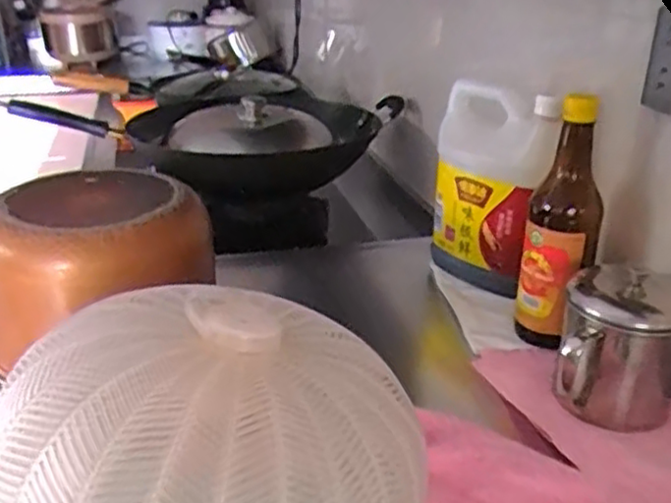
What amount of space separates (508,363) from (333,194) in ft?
1.989

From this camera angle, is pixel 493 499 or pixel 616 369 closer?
pixel 493 499

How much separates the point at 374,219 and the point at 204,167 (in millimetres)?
615

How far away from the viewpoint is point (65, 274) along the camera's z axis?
0.602m

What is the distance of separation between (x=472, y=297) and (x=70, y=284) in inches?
16.69

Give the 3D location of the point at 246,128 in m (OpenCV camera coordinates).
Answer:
(-0.150, -0.207, 1.188)

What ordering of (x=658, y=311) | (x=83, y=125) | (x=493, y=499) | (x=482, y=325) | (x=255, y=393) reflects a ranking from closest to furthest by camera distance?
(x=255, y=393) < (x=493, y=499) < (x=658, y=311) < (x=482, y=325) < (x=83, y=125)

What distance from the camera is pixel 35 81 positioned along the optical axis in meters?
2.469

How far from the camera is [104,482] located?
11.34 inches

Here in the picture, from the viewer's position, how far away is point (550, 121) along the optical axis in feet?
2.336

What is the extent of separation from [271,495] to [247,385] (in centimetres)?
5.5

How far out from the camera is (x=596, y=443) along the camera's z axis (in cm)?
55.7

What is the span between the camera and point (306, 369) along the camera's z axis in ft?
1.187

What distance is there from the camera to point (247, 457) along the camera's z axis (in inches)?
11.85

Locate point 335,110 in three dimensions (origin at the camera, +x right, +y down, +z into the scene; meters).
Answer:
(0.000, -0.246, 1.235)

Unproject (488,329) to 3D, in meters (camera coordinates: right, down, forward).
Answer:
(0.156, 0.080, 0.721)

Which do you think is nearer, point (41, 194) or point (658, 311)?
point (658, 311)

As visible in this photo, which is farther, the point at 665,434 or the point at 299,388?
the point at 665,434

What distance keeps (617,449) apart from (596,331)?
9.3 cm

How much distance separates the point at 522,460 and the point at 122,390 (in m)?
0.336

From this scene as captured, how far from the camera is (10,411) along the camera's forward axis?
0.324 metres

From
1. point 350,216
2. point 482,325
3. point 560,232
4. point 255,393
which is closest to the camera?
point 255,393

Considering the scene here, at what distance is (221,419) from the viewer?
0.308m
